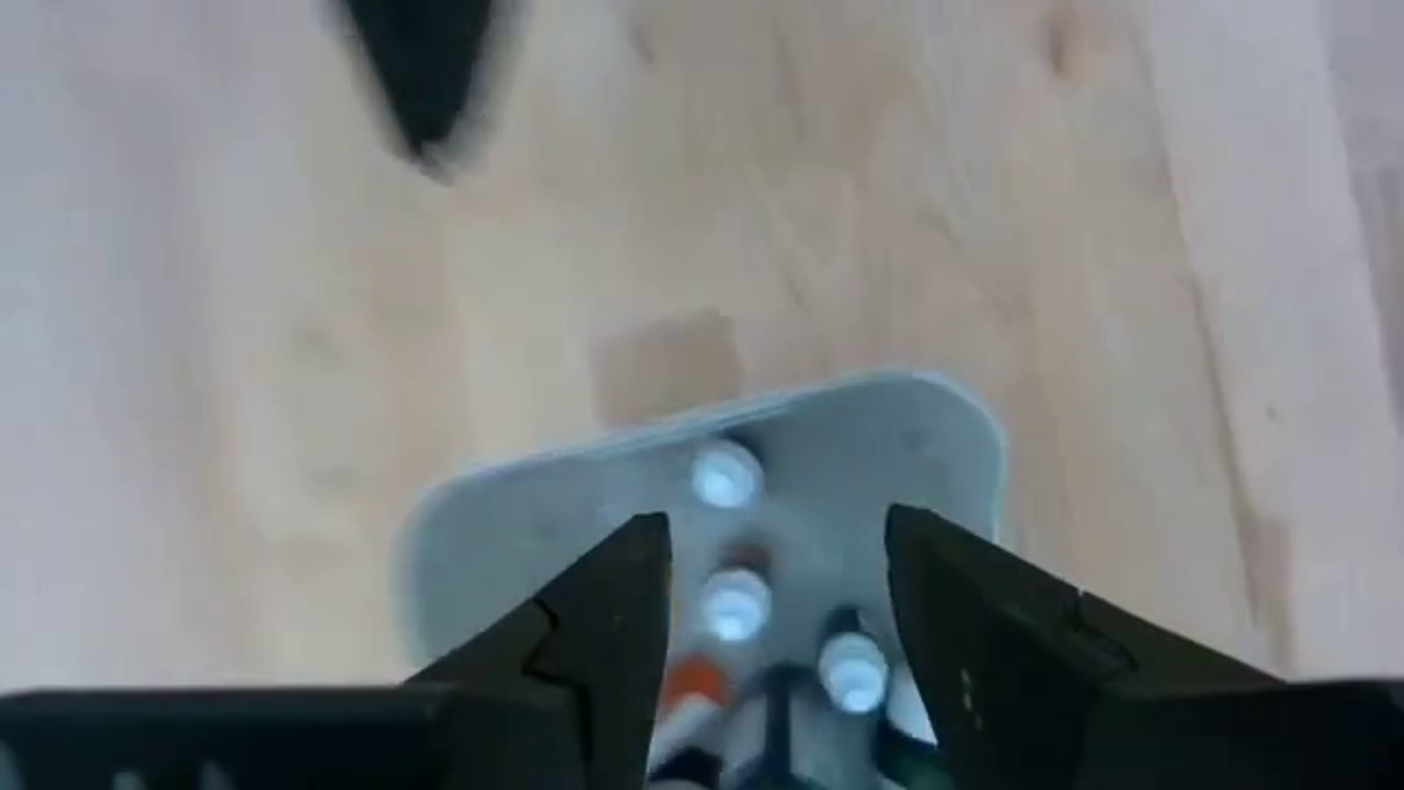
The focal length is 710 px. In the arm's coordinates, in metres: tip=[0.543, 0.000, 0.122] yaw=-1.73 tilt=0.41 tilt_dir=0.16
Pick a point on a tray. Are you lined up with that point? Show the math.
Tray: pixel (922, 429)
Where the gripper would land: (790, 479)
Error right in the picture ≈ 0.039 m
Error up in the picture ≈ 0.015 m
Picture right, in the arm's axes = (cos(yaw), sin(yaw)) = (cos(-1.73), sin(-1.73)) = (-0.159, -0.987)
Picture up, in the arm's axes = (-sin(yaw), cos(yaw)) = (0.987, -0.159)
Move = error right × picture right + error up × picture up = 0.039 × (-0.159, -0.987) + 0.015 × (0.987, -0.159) = (0.009, -0.041) m
Target = tip + move = (0.543, 0.000) + (0.009, -0.041) = (0.552, -0.041) m
Distance to move = √(0.009² + (-0.041)²) = 0.042 m
Lined up (within 0.02 m)? 0.042 ≥ 0.02, so no
